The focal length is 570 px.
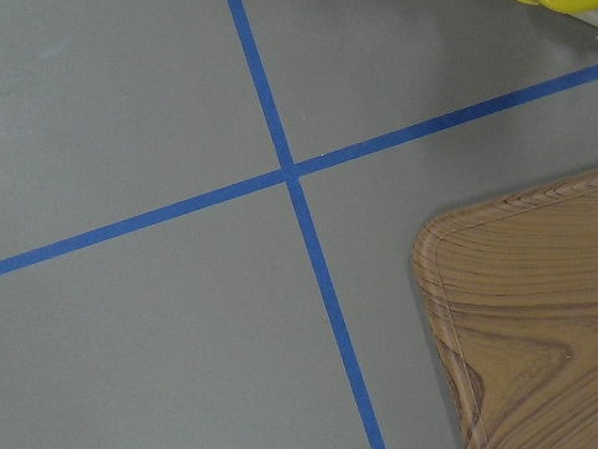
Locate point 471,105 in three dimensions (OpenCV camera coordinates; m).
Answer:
(0.126, -0.087, 0.415)

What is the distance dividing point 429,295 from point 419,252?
3.2 centimetres

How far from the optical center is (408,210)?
16.45 inches

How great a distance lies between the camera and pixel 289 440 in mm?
422

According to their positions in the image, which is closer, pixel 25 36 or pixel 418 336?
pixel 418 336

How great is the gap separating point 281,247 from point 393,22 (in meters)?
0.185

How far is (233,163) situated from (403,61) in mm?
146

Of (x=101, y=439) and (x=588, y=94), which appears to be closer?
(x=588, y=94)

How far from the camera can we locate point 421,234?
1.341ft

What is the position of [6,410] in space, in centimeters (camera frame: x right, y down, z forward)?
(-22.3, 14.2, 44.2)

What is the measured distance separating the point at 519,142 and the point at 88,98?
0.323 m

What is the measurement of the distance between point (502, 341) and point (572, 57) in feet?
0.691

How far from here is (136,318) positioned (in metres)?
0.435

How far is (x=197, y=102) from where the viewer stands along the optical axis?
0.434m

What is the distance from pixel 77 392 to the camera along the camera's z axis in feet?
1.435

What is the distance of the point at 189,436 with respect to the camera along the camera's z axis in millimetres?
429

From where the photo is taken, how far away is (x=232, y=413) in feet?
1.400

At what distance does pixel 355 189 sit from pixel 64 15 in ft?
0.847

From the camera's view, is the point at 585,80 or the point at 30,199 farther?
the point at 30,199

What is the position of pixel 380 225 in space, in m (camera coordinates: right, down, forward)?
(0.060, 0.000, 0.420)

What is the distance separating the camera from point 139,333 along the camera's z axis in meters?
0.434
